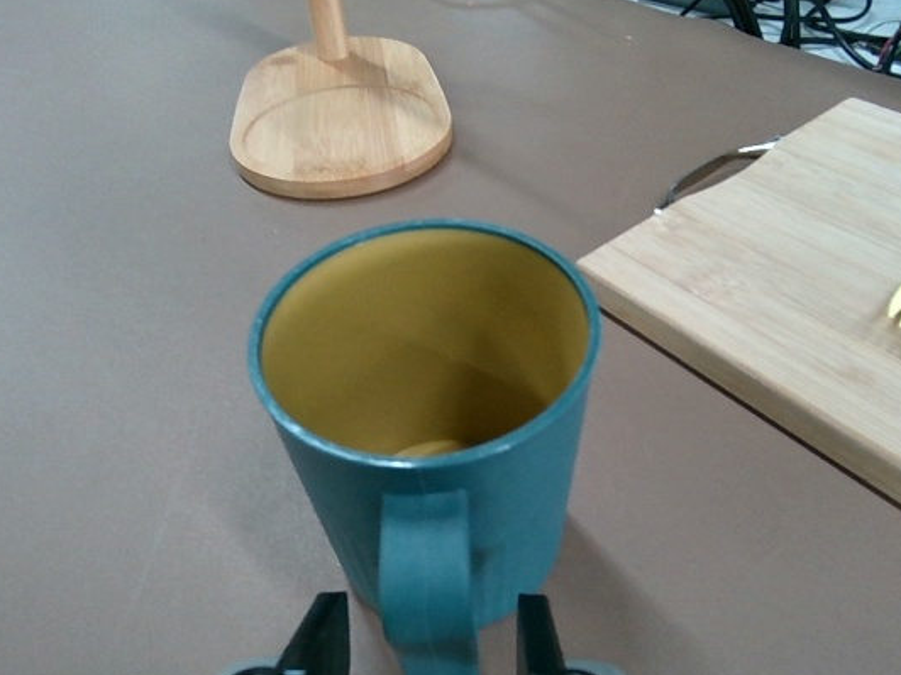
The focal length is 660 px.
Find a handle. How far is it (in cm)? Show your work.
Pixel: (425, 577)
Endpoints: (380, 606), (471, 600)
Apparent size = √((471 - 380)² + (606 - 600)²) = 91 px
Actual size ≈ 1.8 cm
Distance = focal length · actual size / apparent size = 660 · 1.8 / 91 = 13.1 cm
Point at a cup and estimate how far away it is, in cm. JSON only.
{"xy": [422, 356], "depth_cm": 21.6}
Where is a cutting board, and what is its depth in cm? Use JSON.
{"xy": [764, 279], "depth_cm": 28.3}
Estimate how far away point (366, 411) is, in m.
0.221
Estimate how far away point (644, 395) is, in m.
0.265
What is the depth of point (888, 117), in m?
0.372
